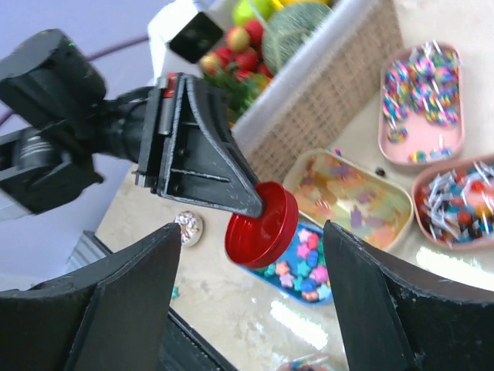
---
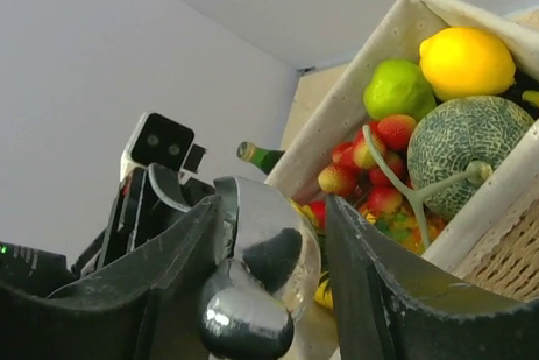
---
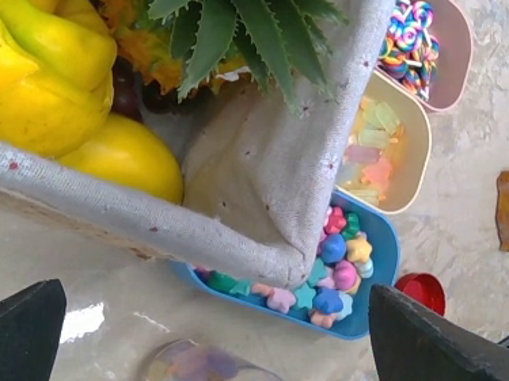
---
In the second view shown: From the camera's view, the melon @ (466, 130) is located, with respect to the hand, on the right.
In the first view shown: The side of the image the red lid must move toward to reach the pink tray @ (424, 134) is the right.
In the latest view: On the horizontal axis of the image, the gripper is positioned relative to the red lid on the left.
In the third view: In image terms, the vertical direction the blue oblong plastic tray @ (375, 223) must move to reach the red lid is down.
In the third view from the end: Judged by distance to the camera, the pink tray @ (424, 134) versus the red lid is farther.
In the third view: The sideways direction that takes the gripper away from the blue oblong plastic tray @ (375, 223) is left.
